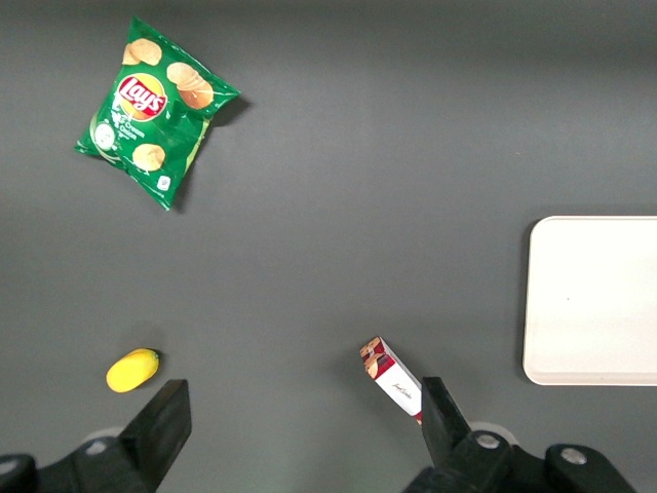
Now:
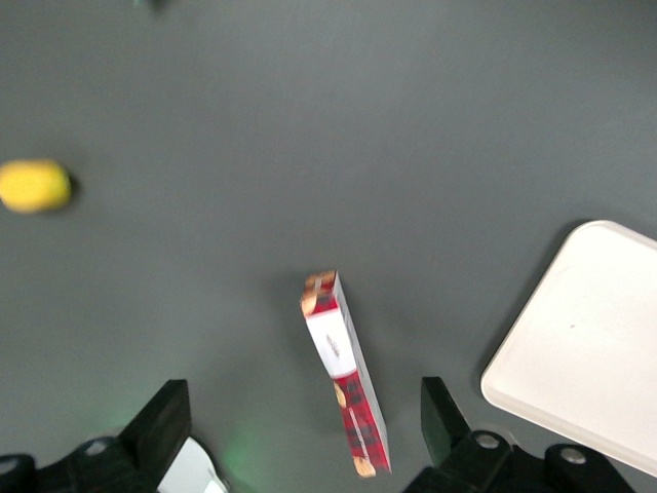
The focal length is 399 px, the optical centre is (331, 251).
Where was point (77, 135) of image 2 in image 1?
[150, 318]
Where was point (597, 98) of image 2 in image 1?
[500, 141]
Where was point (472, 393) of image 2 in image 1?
[522, 382]
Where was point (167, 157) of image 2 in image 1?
[222, 306]
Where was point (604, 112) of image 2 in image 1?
[509, 148]
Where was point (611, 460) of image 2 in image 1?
[654, 389]
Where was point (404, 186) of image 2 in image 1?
[400, 253]
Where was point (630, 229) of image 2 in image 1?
[569, 214]
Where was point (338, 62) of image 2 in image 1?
[317, 191]
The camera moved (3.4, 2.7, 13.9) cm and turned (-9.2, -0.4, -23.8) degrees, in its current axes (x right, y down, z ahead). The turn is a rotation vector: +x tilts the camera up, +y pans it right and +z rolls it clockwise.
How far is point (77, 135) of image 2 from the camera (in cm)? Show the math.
Match in image 1: (150, 318)
Lens distortion: small
With the camera's turn undone = (150, 318) rotated by (9.2, 0.4, 23.8) degrees = (155, 177)
Shift in x = 155 − 77 = 78 px
Pixels from centre = 155 − 331 = -176 px
Depth = (focal length × move right − pixels from centre × move ahead) ÷ shift = (399 × 3.4 − (-176) × 13.9) ÷ 78 = (1356.6 − (-2446.4)) ÷ 78 = 3803 ÷ 78 = 48.8 cm
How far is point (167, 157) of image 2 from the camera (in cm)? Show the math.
Match in image 1: (222, 306)
Lens distortion: small
With the camera's turn undone = (222, 306) rotated by (9.2, 0.4, 23.8) degrees = (225, 195)
Shift in x = 225 − 167 = 58 px
Pixels from centre = 225 − 331 = -106 px
Depth = (focal length × move right − pixels from centre × move ahead) ÷ shift = (399 × 3.4 − (-106) × 13.9) ÷ 58 = (1356.6 − (-1473.4)) ÷ 58 = 2830 ÷ 58 = 48.8 cm
